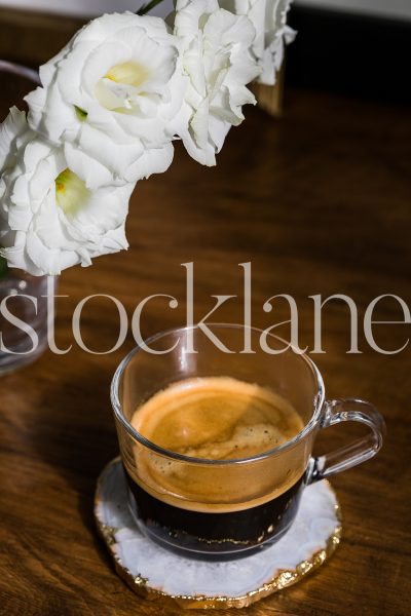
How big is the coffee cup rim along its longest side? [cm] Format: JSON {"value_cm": 8.2}
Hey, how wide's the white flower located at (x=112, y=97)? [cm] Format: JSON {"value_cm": 5.3}
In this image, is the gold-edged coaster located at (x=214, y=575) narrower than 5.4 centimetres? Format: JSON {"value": false}
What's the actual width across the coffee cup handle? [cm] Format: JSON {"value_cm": 2.5}
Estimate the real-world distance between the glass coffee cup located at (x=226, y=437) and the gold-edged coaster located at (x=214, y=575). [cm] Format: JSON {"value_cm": 5.5}
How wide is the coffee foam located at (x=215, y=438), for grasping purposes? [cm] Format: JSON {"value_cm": 6.7}
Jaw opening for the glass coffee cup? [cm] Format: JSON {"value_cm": 9.4}
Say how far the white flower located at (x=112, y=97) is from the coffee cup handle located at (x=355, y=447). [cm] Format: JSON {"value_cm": 19.3}
